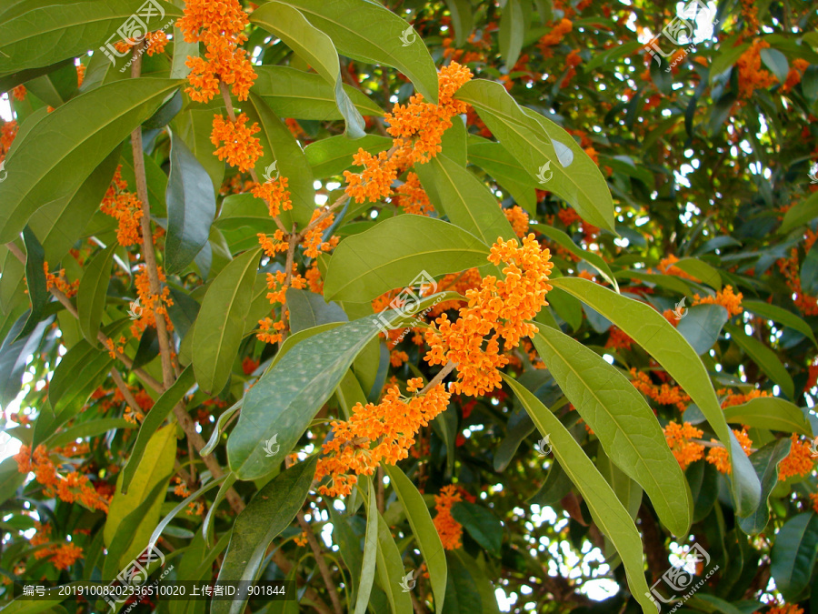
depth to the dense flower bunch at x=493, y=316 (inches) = 11.0
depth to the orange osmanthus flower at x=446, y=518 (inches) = 20.4
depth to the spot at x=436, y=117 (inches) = 13.7
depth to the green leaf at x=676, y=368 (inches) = 11.0
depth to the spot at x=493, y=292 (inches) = 11.1
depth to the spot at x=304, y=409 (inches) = 9.8
